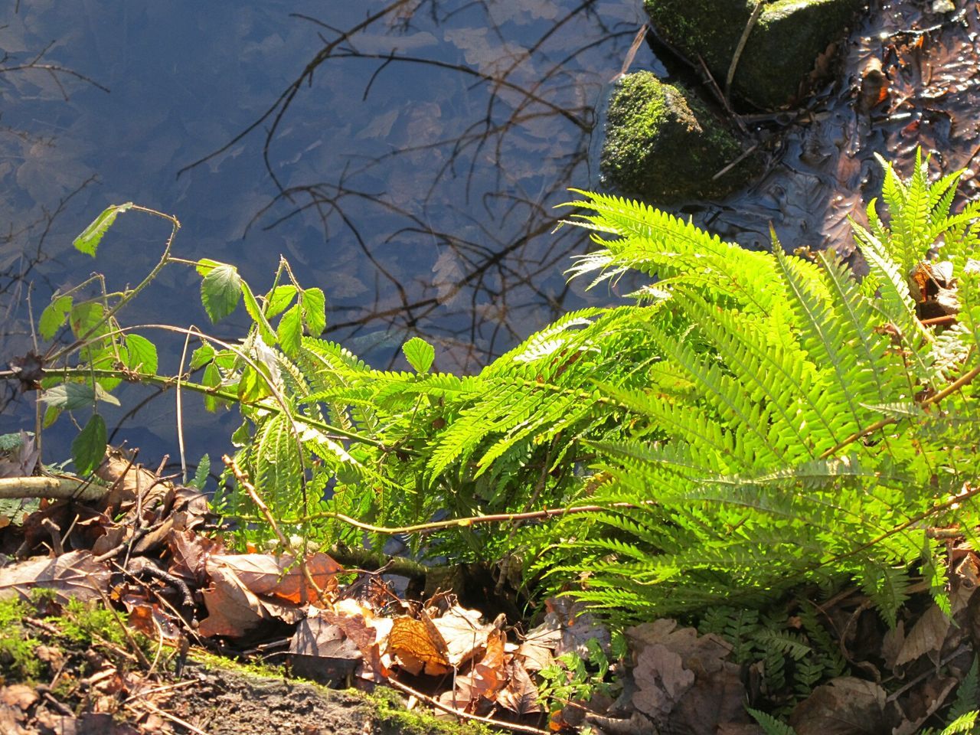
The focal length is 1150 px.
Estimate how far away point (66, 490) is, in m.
1.073
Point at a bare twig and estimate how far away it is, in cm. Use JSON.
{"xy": [275, 525], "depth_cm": 95.0}
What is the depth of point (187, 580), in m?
1.012
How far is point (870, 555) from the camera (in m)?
0.846
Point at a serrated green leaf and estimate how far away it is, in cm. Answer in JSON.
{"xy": [76, 396], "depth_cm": 97.1}
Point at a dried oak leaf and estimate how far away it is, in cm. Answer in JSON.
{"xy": [279, 573], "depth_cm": 101.2}
